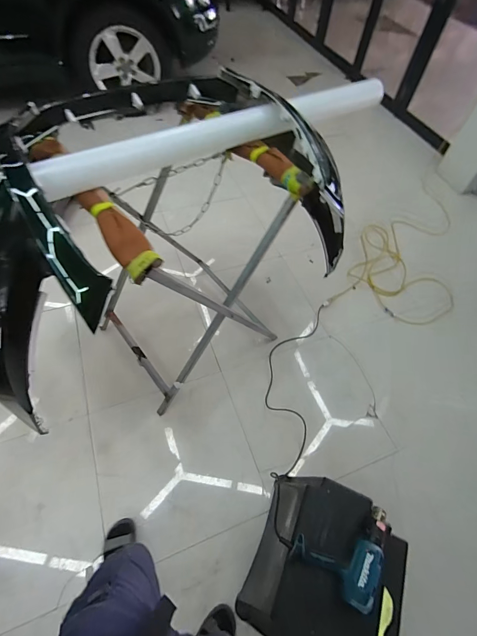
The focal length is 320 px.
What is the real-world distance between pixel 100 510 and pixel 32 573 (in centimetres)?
24.4

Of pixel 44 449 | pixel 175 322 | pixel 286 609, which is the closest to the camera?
pixel 286 609

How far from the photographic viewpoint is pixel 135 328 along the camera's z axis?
1.60m

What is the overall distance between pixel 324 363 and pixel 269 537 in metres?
0.89

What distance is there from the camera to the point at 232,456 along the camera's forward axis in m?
1.38

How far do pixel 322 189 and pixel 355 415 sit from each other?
1.18 m

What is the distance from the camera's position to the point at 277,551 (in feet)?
3.20

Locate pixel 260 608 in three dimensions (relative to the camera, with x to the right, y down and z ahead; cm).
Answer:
(5.9, 77.2, 87.3)

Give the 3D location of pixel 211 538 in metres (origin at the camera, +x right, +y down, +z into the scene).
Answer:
(-0.098, 0.790, 1.173)

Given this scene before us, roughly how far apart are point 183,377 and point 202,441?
13.45 inches

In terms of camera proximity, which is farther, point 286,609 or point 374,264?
point 374,264

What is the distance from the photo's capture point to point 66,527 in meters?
1.17

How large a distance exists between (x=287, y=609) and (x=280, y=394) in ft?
2.57

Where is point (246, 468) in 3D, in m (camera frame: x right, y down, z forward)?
(0.032, 0.625, 1.352)

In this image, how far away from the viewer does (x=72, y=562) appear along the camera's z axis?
3.640 feet

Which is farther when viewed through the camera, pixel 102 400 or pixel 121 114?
pixel 102 400

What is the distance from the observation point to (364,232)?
2199 millimetres

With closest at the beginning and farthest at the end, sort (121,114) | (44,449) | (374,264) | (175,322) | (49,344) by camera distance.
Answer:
(121,114) < (44,449) < (49,344) < (175,322) < (374,264)

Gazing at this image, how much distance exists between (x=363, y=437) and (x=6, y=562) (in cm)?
146.5

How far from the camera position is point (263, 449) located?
137.4 cm

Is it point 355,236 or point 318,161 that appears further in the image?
point 355,236

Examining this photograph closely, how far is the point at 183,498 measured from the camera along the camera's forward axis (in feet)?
4.19

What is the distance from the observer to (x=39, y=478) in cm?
123.9
